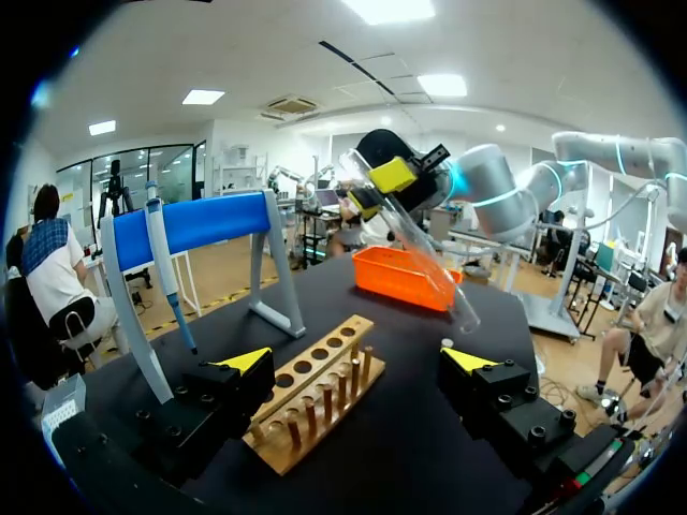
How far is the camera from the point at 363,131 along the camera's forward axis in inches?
202.39

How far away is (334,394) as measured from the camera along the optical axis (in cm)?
28.0

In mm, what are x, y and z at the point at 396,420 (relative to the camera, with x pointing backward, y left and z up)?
(-260, -57, -208)

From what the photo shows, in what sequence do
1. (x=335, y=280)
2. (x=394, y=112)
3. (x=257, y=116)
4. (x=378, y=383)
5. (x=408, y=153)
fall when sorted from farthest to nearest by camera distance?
1. (x=257, y=116)
2. (x=394, y=112)
3. (x=335, y=280)
4. (x=378, y=383)
5. (x=408, y=153)

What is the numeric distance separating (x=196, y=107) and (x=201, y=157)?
1791 millimetres

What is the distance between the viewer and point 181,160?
386.8 cm

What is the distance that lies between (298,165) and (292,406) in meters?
6.158

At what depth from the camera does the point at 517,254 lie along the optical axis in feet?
4.792

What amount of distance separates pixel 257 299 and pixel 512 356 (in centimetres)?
57.7

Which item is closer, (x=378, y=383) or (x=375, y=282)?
(x=378, y=383)

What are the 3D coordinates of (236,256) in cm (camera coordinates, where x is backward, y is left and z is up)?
(-306.9, 175.9, 17.5)

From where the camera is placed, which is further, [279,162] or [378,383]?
[279,162]

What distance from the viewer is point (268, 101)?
299.0 centimetres

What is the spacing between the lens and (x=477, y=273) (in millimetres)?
2102

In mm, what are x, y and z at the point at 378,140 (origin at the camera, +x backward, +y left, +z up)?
(-258, -30, 165)

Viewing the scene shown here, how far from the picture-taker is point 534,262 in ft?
11.790

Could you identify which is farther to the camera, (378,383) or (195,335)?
(195,335)

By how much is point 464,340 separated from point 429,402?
19.2 centimetres

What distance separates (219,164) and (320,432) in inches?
188.49

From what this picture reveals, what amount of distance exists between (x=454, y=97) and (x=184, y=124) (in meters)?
5.196

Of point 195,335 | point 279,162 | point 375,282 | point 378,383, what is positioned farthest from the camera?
point 279,162

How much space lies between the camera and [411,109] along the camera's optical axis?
3178 mm

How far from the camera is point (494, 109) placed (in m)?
2.410
